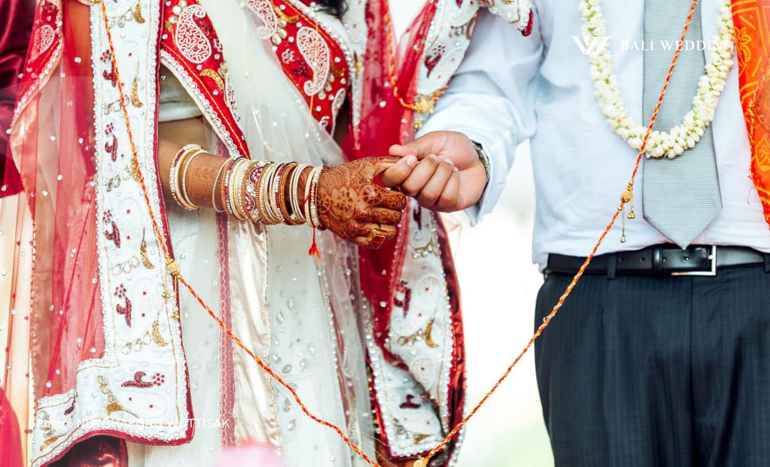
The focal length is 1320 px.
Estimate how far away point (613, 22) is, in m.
1.627
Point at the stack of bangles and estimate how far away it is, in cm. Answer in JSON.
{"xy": [254, 190], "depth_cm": 151.0}
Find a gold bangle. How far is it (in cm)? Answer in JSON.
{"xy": [176, 173], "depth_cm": 155.4}
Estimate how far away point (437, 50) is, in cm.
170.2
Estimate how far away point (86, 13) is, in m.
1.566
